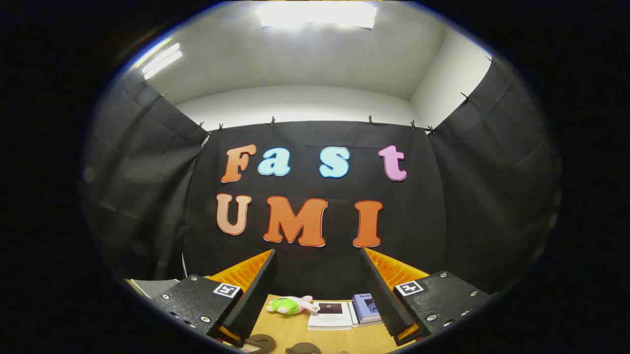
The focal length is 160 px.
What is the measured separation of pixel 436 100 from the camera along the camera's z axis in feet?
4.930

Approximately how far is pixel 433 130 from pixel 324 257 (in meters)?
1.371

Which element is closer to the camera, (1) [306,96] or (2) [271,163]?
(2) [271,163]

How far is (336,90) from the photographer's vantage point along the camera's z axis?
2.143m

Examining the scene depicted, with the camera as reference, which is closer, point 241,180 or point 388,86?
point 241,180

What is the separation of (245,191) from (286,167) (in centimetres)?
32.7

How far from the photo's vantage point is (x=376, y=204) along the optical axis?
91.2 cm

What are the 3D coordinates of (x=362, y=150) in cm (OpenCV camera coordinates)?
(29.7, -26.0, 107.0)

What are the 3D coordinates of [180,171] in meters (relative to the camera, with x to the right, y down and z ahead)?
(-1.111, -0.107, 0.935)

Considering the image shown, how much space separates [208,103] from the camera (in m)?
2.036

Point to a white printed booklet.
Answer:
(330, 314)

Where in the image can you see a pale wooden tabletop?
(344, 339)

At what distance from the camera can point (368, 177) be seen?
986 millimetres

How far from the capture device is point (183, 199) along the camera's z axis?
909 millimetres

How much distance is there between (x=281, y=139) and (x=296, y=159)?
0.251m

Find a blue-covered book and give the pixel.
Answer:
(366, 307)

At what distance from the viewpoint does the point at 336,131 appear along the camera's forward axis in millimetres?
1158

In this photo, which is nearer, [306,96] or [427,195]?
[427,195]

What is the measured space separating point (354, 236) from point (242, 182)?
2.698 ft

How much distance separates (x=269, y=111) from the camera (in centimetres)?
190.5
